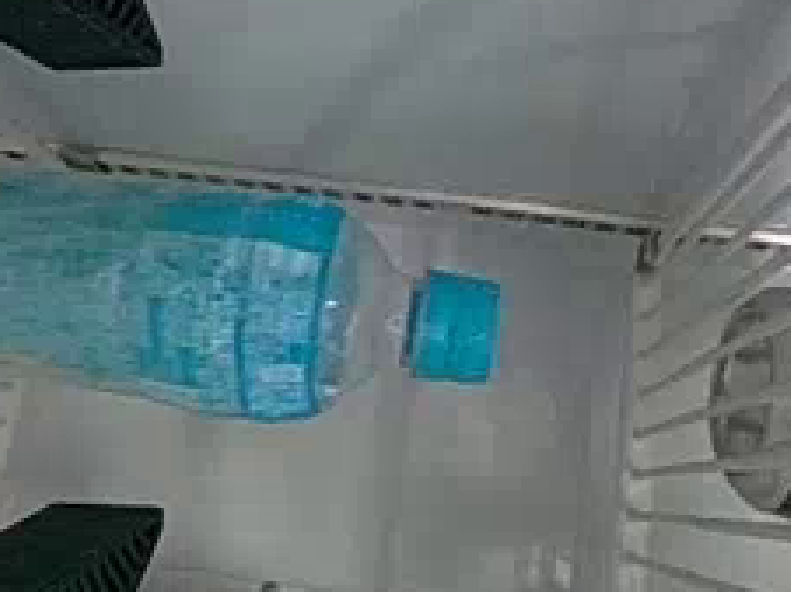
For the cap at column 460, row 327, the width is 2.5 cm.
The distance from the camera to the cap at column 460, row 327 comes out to 20.1 cm.
